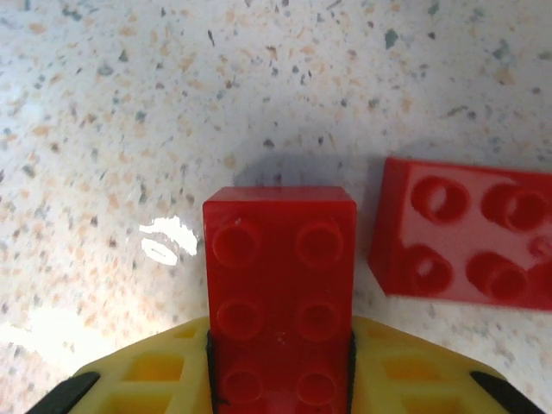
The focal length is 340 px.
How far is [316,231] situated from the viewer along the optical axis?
7.0 cm

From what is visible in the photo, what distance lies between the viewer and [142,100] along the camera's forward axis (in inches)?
3.53

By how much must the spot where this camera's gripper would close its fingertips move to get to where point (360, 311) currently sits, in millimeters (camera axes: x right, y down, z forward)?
(23, -5, 6)

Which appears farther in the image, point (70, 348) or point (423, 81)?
point (70, 348)

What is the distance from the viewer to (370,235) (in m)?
0.094

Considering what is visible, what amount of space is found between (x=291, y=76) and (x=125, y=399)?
0.258 ft

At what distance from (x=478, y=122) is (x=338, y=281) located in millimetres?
56

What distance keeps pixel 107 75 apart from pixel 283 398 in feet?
0.305

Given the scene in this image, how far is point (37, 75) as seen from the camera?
90 millimetres

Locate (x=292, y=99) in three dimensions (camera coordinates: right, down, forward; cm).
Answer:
(0.4, -2.9, 8.8)

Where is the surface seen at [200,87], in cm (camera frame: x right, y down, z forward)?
(-2.0, -3.2, 8.8)

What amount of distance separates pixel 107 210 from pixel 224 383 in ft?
0.189

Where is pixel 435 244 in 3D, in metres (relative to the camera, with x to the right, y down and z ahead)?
(0.035, 0.008, 0.074)

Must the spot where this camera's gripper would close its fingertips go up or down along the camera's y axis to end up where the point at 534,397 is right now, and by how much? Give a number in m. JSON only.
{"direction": "down", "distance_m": 0.022}

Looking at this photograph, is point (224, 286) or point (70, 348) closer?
point (224, 286)

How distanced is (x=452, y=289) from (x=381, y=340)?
0.020 meters

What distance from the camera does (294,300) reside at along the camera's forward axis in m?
0.074

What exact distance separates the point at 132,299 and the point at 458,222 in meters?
0.092

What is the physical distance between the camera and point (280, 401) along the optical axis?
7.9cm

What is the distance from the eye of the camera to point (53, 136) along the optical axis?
9.3cm

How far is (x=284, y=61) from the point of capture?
8.6 cm

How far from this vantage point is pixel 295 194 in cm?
7.8

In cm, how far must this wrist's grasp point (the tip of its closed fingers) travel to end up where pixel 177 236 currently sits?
4.1

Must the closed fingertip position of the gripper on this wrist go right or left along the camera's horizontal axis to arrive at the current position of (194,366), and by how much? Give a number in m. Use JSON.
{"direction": "left", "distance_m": 0.017}
